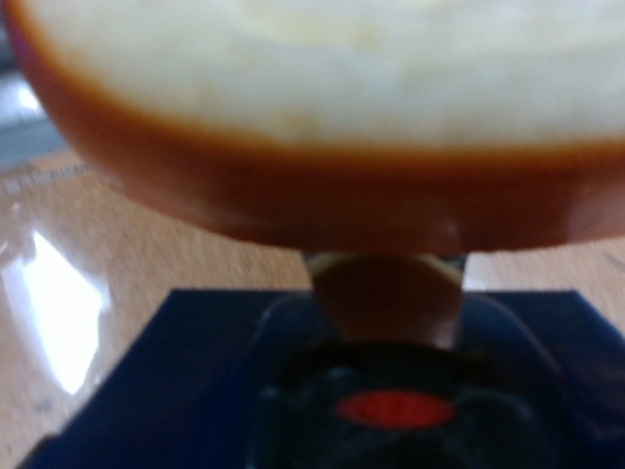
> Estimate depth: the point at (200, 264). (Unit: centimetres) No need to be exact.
Maybe 23 cm.
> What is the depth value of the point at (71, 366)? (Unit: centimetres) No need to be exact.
The depth is 22 cm.
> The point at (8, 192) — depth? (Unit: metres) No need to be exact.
Its depth is about 0.23 m.
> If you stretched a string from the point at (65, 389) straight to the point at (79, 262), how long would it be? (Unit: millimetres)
About 46 mm.
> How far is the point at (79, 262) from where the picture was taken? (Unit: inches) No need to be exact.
The depth is 9 in.
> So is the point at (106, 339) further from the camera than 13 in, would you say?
No
